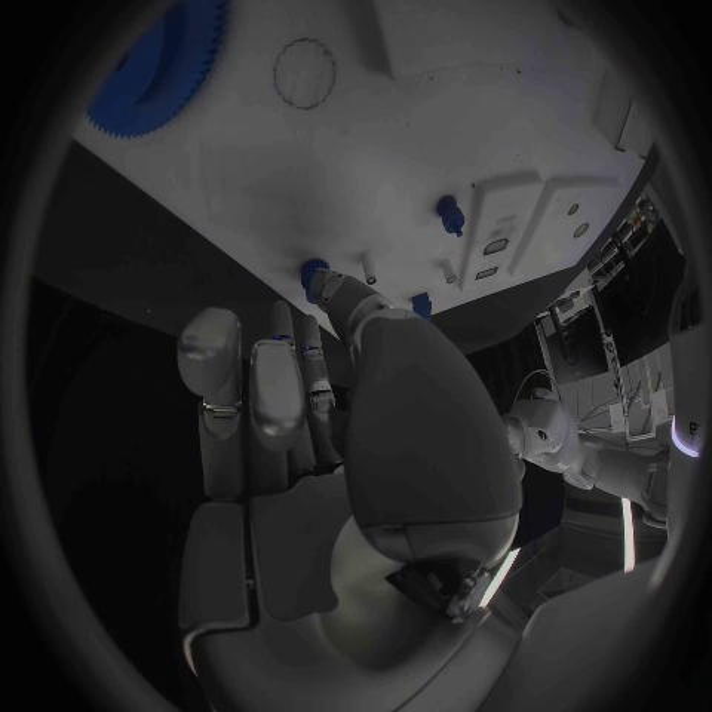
camera range gap the surface at (476, 325) over the surface at (215, 214):
26.5 cm.
the surface at (303, 221) camera range:
10.6 cm.
the surface at (435, 195) range from camera:
10.2 cm.
camera depth of the surface at (248, 186):
7.8 cm.
